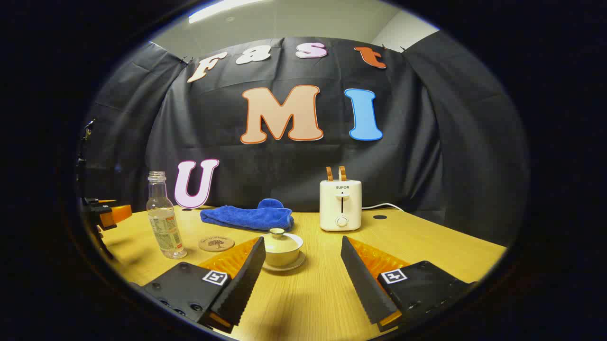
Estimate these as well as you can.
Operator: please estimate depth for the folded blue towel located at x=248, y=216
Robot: 499 millimetres
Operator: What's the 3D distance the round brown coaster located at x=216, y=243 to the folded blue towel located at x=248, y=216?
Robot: 191 millimetres
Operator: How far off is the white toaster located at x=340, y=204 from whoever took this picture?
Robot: 434 millimetres
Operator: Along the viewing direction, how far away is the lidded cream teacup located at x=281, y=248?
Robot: 227 millimetres
